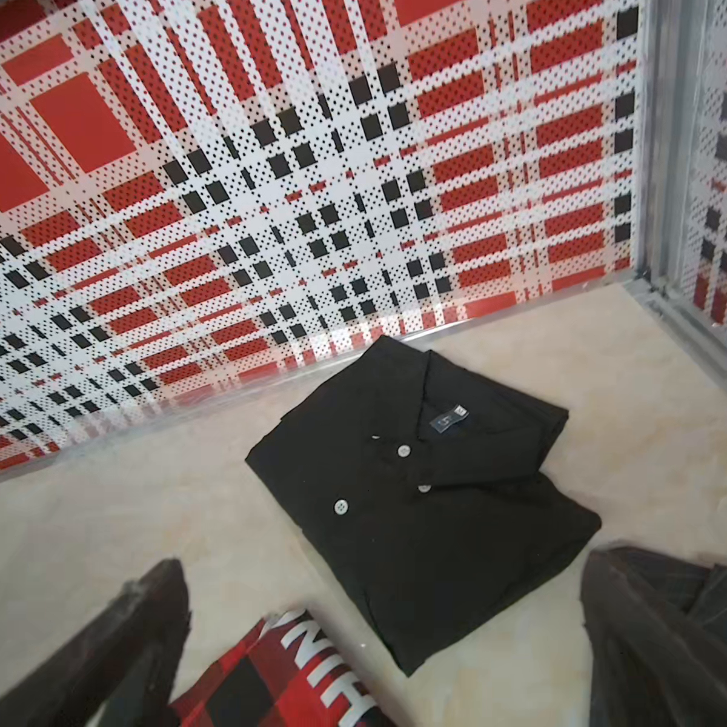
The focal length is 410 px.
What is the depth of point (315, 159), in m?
0.446
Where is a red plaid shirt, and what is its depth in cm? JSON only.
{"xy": [280, 680], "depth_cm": 28.3}
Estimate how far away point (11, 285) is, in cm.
51.5
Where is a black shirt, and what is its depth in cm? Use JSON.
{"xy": [434, 518], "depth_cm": 34.9}
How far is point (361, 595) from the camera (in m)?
0.322
